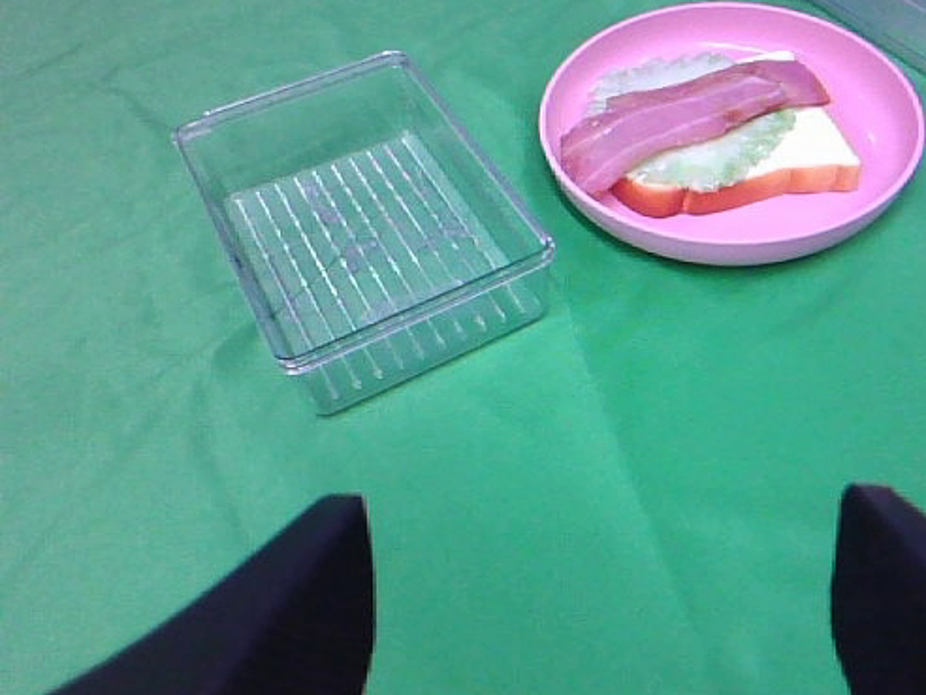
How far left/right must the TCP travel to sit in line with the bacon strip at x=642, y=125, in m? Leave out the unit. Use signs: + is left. -0.030
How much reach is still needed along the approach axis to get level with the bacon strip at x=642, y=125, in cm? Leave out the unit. 41.2
